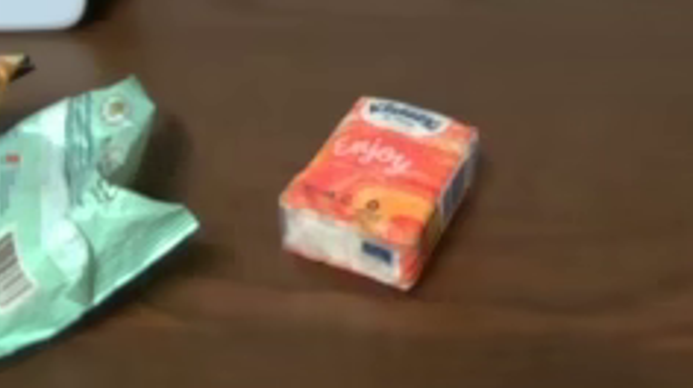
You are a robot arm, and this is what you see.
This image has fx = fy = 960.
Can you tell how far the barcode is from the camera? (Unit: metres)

0.310

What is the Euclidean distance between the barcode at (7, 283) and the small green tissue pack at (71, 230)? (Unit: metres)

0.027

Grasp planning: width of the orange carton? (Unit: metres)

0.055

